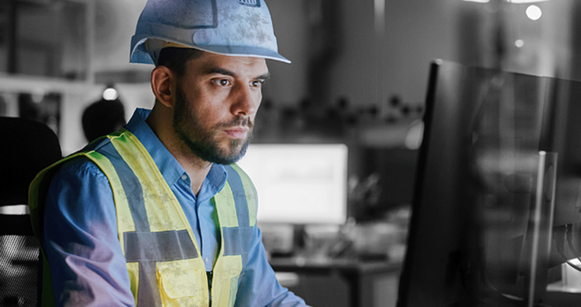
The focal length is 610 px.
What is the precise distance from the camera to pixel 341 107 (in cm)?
326

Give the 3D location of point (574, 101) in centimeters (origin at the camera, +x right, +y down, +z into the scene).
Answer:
(42, -8, 91)

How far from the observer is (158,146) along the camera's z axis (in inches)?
41.9

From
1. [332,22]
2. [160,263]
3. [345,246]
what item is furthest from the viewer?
[332,22]

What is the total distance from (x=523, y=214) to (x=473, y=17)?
2.50 meters

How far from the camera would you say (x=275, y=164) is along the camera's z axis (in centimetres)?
282

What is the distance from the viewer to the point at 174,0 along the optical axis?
1021 mm

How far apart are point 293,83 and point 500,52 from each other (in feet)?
3.50

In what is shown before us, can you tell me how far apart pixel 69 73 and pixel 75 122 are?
10.2 inches

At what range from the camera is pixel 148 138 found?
1062 millimetres

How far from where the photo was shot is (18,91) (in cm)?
270

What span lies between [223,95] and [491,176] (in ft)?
1.50

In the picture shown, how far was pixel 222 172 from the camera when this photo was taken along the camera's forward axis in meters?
1.16

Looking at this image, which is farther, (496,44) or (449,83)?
(496,44)

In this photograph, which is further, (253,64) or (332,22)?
(332,22)

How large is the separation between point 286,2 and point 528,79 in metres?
2.40

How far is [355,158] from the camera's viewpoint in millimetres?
3180

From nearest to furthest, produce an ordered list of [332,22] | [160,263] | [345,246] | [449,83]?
[449,83] < [160,263] < [345,246] < [332,22]

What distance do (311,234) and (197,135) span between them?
5.76ft

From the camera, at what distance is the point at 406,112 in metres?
3.22

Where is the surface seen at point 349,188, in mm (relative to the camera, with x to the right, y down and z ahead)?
(291, 171, 2992)

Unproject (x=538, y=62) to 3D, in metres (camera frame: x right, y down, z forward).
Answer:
(1.24, -0.45, 3.06)

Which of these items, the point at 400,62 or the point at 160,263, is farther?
the point at 400,62
